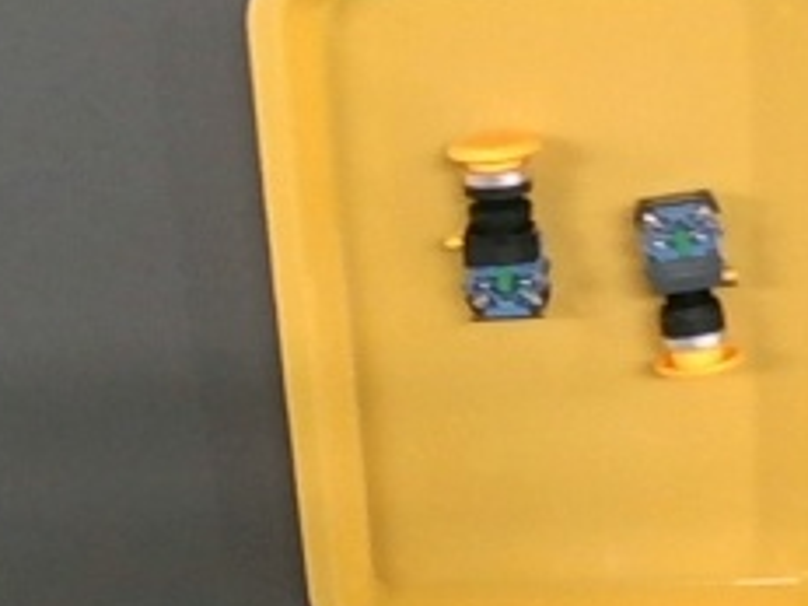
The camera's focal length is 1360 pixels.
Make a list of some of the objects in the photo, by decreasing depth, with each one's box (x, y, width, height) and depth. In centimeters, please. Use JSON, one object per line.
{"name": "small toy figure", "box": [633, 189, 109, 189], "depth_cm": 58.6}
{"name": "small toy figure", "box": [444, 133, 109, 189], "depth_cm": 58.4}

